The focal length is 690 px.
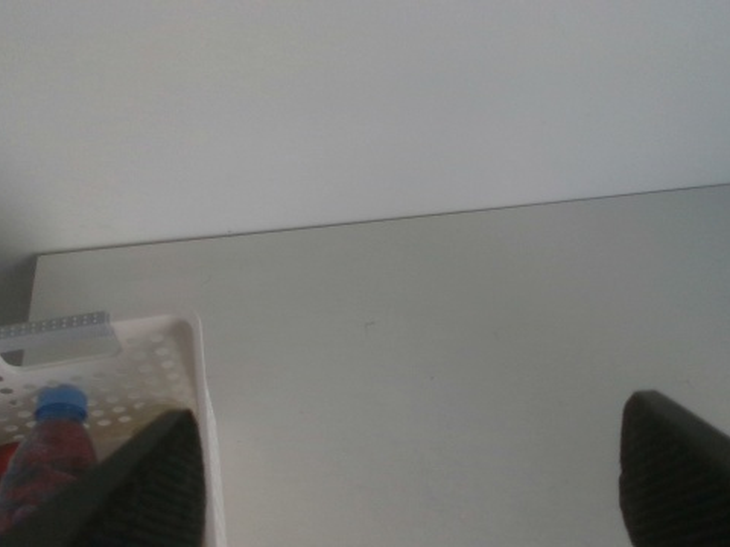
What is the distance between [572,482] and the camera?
52.3cm

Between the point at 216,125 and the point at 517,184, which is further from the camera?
the point at 517,184

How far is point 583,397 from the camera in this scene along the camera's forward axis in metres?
0.566

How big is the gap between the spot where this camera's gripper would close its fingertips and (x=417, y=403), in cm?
45.3

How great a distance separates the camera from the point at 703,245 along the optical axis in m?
0.662

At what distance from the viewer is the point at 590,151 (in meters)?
0.636

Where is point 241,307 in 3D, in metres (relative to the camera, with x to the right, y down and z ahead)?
(-0.110, 0.031, 0.621)

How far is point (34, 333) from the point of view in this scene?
1.429 ft

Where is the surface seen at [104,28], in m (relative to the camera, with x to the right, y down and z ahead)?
(-0.173, -0.164, 0.472)

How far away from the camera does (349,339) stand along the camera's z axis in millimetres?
601

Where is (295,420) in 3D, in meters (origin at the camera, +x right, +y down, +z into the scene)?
(-0.055, 0.118, 0.556)

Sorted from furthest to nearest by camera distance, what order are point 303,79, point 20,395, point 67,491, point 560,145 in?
point 560,145
point 303,79
point 20,395
point 67,491

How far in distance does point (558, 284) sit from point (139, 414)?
14.89 inches

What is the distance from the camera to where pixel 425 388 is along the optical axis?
22.52 inches

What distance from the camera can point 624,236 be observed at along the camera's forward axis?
2.195 ft

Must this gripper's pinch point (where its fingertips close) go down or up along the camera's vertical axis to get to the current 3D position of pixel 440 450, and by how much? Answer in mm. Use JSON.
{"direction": "down", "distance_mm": 110}

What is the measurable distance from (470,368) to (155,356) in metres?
0.256

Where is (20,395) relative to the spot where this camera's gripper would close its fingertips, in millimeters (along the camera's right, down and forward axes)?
(-241, 53, 359)

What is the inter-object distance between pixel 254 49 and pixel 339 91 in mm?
74

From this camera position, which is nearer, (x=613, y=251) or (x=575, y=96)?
(x=575, y=96)

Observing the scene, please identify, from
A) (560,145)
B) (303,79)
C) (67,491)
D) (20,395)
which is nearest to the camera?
(67,491)

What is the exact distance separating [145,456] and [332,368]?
49.0 centimetres

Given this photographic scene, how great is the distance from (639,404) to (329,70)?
1.497 ft

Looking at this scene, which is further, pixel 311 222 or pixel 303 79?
pixel 311 222

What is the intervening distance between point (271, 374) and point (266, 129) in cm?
20.2

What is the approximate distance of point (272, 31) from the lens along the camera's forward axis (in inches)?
19.27

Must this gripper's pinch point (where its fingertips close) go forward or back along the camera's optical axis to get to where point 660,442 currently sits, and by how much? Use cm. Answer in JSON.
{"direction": "back", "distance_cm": 1.9}
